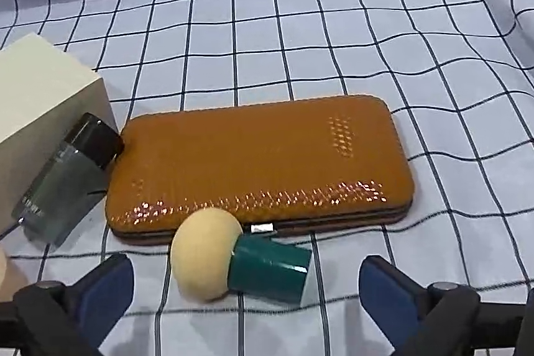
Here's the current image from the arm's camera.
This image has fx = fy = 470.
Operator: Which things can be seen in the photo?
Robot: Brown case, green object with rounded cream end, bottle with black cap, pale box, checked cloth, gripper fingers
Operator: Can you estimate how long the brown case @ [262, 168] is (inches)? Roughly is fine. Say it as you would aloud.
Robot: six inches
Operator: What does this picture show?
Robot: A robot gripper is poised over a checked cloth holding a glossy brown case, a green object with a rounded cream end, a dark-capped bottle and a pale box.
Operator: Which of these is closer to the viewer: the brown case @ [262, 168] or the teal handle @ [270, 269]?
Robot: the teal handle
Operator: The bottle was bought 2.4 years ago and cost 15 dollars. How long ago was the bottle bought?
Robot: The bottle was bought 2.4 years ago.
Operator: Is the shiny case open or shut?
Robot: Shut
